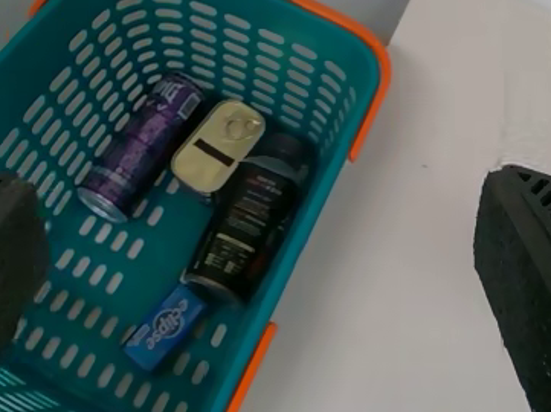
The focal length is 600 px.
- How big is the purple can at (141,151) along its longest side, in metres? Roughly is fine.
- 0.16 m
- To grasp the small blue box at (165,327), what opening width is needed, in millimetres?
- 37 mm
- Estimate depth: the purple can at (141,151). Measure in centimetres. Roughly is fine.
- 56 cm
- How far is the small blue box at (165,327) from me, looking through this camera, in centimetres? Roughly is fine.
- 52 cm
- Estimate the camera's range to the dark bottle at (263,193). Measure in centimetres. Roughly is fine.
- 54 cm
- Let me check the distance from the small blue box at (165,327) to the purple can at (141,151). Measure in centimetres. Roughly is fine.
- 16 cm
